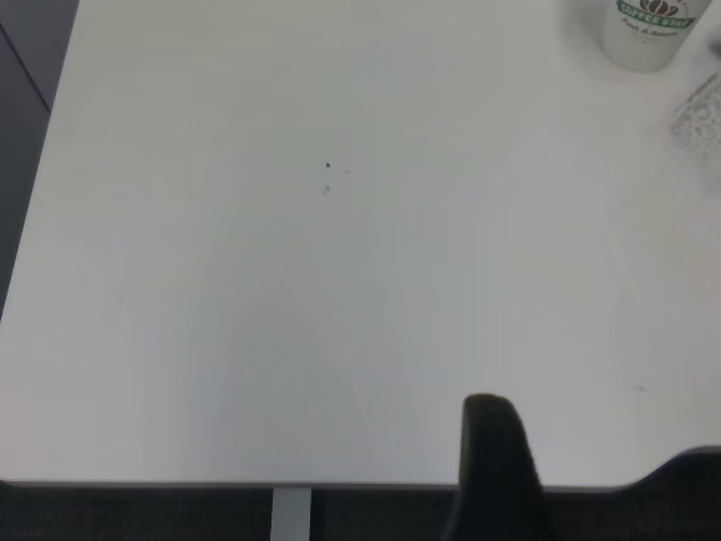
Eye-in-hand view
How far away does point column 74, row 39 sit from the point where this was shot? A rough figure will do. -> Roughly 64 cm.
distance camera point column 299, row 104
A rough figure will do. -> Roughly 60 cm.
For this image, determine the depth of point column 583, row 81. A rough figure will do. -> Roughly 60 cm.
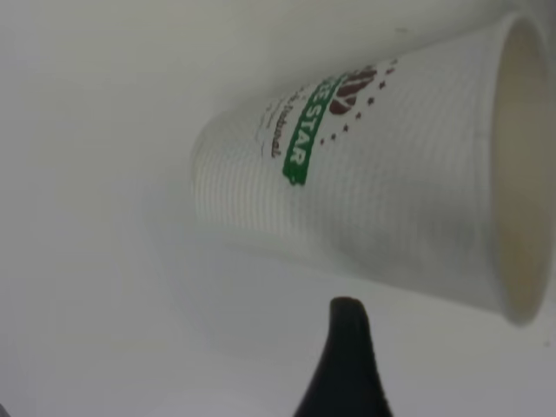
How far away does point column 314, row 66 sit from the point where this was shot? A rough figure will do. -> Roughly 25 cm.
distance camera point column 48, row 355
A rough figure will do. -> Roughly 43 cm.
For this image, determine the depth of point column 155, row 36. A rough figure will do. -> Roughly 29 cm.
